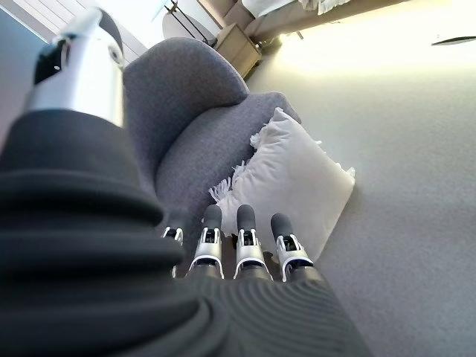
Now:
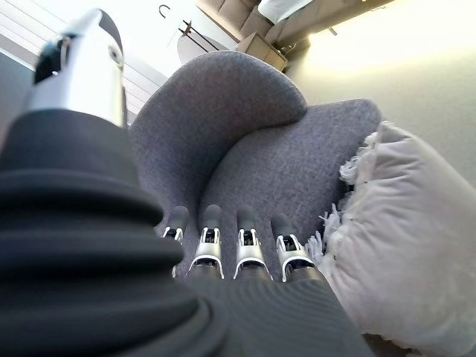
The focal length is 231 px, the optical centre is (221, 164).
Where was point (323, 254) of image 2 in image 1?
[228, 190]
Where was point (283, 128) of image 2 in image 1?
[229, 107]
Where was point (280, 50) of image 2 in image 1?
[257, 43]
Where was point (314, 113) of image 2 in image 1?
[249, 99]
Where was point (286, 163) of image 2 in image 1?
[221, 132]
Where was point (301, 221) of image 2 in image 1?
[219, 169]
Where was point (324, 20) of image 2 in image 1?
[291, 24]
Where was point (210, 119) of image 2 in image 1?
[177, 93]
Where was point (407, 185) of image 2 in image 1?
[279, 148]
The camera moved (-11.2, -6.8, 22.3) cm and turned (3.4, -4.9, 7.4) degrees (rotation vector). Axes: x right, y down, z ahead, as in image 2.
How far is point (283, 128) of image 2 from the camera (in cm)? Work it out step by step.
Match in image 1: (229, 107)
Lens distortion: small
Corrected for the turn = (229, 107) rotated by (-3.4, 4.9, -7.4) degrees = (242, 119)
Parallax in x = 242 - 283 = -41 px
Pixels from centre = 242 - 221 = 21 px
Depth = (focal length * move right - pixels from centre * move ahead) / parallax = (231 * (-11.2) - 21 * 22.3) / (-41) = (-2587.2 - 468.3) / (-41) = -3055.5 / (-41) = 74.5 cm
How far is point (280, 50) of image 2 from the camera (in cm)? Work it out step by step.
Match in image 1: (257, 43)
Lens distortion: small
Corrected for the turn = (257, 43) rotated by (-3.4, 4.9, -7.4) degrees = (261, 54)
Parallax in x = 261 - 280 = -19 px
Pixels from centre = 261 - 221 = 40 px
Depth = (focal length * move right - pixels from centre * move ahead) / parallax = (231 * (-11.2) - 40 * 22.3) / (-19) = (-2587.2 - 892) / (-19) = -3479.2 / (-19) = 183.1 cm
